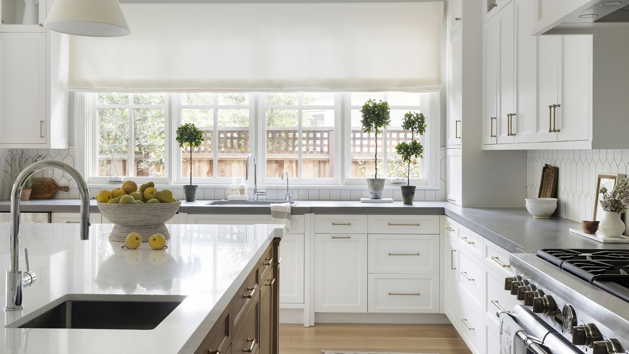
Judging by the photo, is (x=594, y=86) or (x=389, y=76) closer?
(x=594, y=86)

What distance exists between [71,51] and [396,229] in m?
3.16

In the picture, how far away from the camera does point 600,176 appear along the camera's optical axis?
265cm

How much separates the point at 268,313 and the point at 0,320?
1.44 metres

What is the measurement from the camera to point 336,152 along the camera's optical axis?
4473mm

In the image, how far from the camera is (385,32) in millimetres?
4254

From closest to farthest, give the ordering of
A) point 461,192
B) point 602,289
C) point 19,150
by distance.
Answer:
point 602,289
point 461,192
point 19,150

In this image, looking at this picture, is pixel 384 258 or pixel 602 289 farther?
pixel 384 258

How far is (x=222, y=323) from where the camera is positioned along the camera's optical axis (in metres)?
1.42

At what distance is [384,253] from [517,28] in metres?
1.81

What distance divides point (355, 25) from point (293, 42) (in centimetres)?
55

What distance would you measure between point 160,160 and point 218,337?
3437 mm

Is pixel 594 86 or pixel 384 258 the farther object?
pixel 384 258

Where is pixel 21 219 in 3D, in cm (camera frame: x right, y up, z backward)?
(-228, -33, -388)

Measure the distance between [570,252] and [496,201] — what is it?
188 cm

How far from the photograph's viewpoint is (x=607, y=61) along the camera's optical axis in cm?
218

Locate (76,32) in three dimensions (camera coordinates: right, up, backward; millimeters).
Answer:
(-1025, 624, -2148)

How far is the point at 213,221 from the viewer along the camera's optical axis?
3801mm

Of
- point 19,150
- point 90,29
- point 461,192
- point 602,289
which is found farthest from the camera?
point 19,150

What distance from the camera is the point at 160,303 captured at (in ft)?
4.27

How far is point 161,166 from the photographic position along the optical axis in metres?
4.57

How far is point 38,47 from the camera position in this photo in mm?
4043

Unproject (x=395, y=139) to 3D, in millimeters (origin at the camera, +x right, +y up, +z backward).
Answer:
(725, 331, -4441)
